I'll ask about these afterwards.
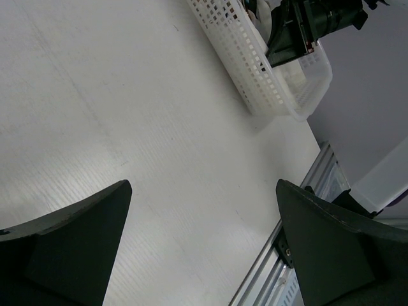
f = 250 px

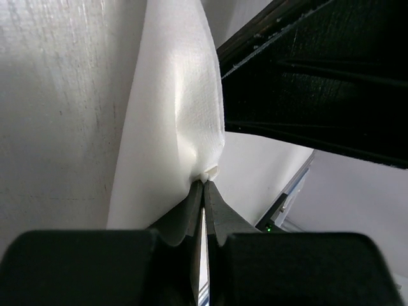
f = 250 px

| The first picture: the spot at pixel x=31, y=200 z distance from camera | 9.7 inches |
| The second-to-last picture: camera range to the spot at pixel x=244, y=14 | 15.1 inches |
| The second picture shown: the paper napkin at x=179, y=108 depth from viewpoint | 4.1 inches |
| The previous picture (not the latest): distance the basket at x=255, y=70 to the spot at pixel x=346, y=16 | 6.7 inches |
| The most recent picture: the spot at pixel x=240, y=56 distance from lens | 3.3 inches |
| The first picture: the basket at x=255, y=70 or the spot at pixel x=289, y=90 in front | The basket at x=255, y=70 |
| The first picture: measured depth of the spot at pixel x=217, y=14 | 16.5 inches |
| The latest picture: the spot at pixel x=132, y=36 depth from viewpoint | 3.0 inches |
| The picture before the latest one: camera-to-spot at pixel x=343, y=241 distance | 3.0 inches |
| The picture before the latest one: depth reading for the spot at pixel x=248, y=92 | 18.4 inches |
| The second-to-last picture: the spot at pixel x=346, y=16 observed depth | 16.0 inches |
